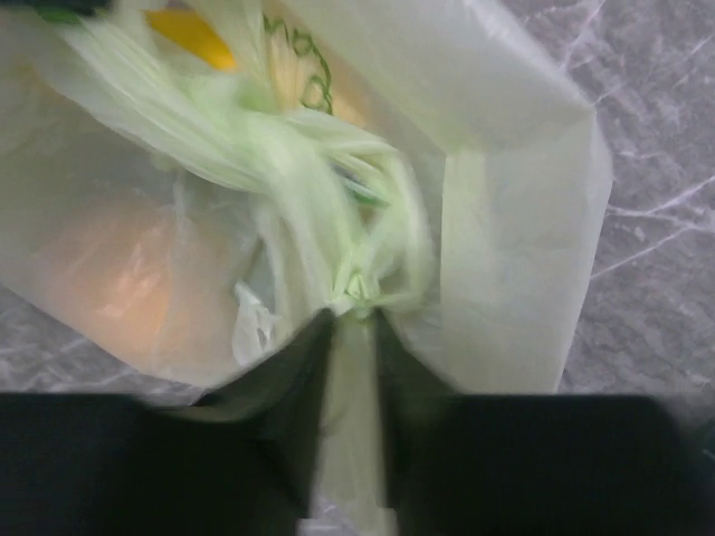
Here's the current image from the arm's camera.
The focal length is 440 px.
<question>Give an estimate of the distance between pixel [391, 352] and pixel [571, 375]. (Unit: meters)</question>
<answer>approximately 0.22 m</answer>
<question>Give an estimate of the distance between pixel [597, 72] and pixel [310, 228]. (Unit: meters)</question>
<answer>approximately 0.22 m</answer>
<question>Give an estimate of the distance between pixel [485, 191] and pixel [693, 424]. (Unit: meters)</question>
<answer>approximately 0.23 m</answer>
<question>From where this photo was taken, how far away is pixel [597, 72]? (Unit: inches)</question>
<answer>approximately 10 in</answer>
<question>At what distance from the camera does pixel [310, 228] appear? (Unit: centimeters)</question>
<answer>approximately 15 cm</answer>
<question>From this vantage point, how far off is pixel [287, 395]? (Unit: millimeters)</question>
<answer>approximately 78 mm</answer>
